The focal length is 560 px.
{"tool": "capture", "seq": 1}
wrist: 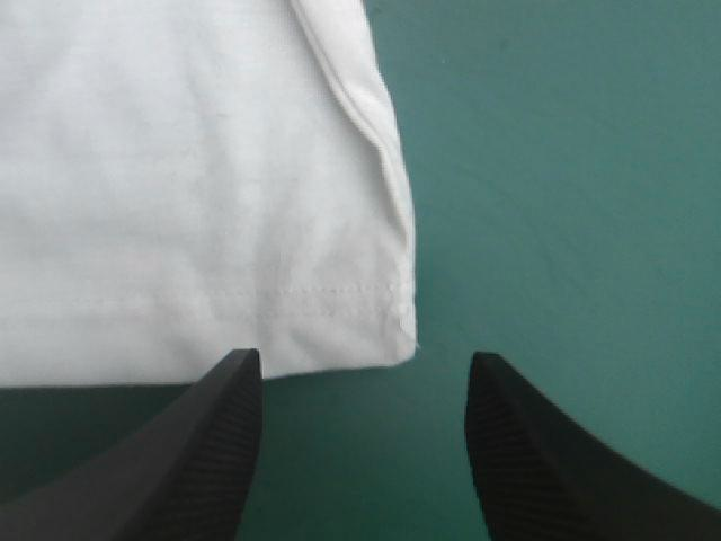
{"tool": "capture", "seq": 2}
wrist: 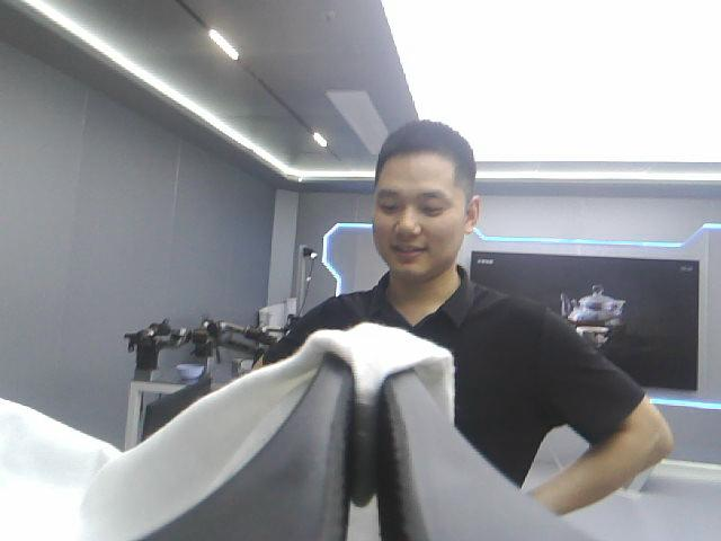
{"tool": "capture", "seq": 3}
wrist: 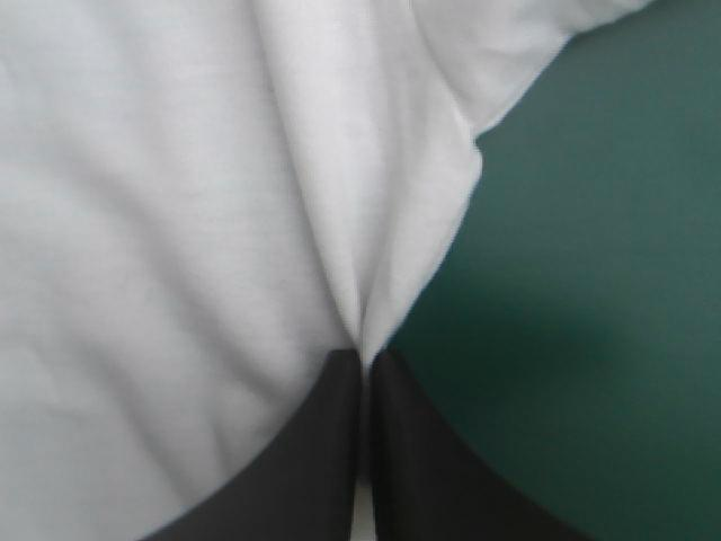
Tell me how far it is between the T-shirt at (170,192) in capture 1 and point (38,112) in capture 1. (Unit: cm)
Roughly 3.4 cm in a straight line.
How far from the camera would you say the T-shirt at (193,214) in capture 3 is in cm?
12.1 cm from the camera.
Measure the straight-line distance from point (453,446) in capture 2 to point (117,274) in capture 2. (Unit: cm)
Roughly 277.3 cm in a straight line.
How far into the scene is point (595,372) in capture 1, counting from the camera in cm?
I'd say 16.7 cm.
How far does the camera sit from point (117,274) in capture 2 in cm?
Its depth is about 260.8 cm.
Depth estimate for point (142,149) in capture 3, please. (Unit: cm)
12.0 cm, roughly.
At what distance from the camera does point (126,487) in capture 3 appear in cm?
Maybe 13.4 cm.
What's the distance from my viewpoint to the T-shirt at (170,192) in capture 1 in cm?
Estimated at 13.7 cm.
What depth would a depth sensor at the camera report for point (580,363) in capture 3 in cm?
I'd estimate 12.4 cm.
